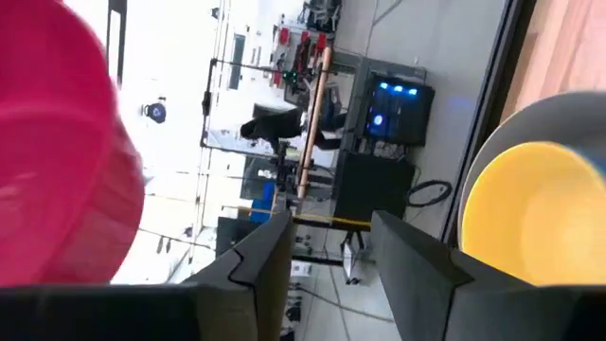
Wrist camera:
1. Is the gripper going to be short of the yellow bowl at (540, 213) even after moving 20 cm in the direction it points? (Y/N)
N
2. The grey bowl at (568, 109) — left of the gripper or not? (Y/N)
N
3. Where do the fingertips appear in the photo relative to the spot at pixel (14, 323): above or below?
above
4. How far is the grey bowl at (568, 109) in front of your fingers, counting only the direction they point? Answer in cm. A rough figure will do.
10 cm
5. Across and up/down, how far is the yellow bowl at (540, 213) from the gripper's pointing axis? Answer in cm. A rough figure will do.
right: 17 cm, down: 6 cm
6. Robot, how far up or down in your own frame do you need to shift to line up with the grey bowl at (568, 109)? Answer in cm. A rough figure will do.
up: 3 cm
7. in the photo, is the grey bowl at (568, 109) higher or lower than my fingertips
higher
